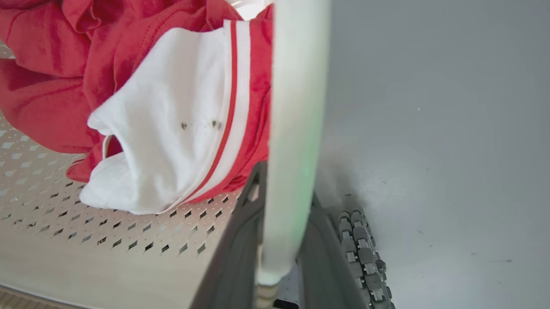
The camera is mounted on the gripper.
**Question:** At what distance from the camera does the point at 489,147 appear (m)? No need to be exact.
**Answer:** 0.41 m

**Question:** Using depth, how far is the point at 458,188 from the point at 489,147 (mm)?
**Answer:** 85 mm

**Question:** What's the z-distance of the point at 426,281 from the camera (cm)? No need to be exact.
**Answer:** 52 cm

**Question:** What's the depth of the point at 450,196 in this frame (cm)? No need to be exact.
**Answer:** 45 cm

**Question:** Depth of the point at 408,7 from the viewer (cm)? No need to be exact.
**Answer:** 37 cm

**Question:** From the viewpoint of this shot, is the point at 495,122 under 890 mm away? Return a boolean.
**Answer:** true

